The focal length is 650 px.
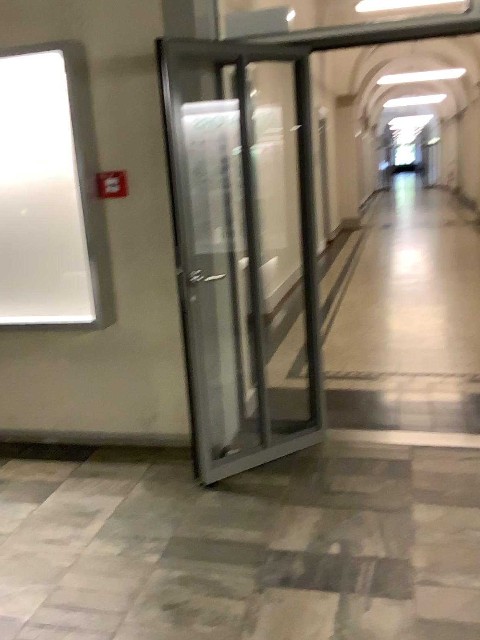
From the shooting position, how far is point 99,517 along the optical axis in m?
3.05

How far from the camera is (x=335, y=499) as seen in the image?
3.08 metres

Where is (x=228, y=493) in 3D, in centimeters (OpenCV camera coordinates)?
(-6, 85, 320)

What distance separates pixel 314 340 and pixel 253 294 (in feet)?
1.47

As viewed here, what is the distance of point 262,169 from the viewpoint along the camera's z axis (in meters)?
3.50

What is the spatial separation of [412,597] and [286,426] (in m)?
1.52

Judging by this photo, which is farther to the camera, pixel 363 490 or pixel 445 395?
pixel 445 395

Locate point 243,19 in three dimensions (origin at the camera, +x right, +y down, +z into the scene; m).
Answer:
(0.02, -1.61, 3.40)

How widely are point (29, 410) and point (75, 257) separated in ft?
3.29

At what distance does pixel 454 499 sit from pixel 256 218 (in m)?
1.68

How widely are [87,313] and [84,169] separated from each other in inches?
31.1

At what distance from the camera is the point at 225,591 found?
2.47m

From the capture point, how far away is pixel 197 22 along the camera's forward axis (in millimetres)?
3156

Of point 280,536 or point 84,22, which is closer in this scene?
point 280,536

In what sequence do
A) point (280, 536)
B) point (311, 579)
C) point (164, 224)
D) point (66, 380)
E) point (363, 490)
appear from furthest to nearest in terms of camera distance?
1. point (66, 380)
2. point (164, 224)
3. point (363, 490)
4. point (280, 536)
5. point (311, 579)

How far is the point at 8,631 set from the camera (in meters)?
2.34

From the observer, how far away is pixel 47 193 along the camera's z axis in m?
3.51

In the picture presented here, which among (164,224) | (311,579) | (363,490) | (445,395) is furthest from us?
(445,395)

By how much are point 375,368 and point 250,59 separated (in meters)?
2.62

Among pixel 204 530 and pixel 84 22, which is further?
pixel 84 22

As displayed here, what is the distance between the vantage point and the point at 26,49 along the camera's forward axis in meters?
3.38

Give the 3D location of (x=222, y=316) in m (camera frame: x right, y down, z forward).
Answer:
(-0.10, -0.02, 3.66)

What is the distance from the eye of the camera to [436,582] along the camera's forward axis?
2.45 metres
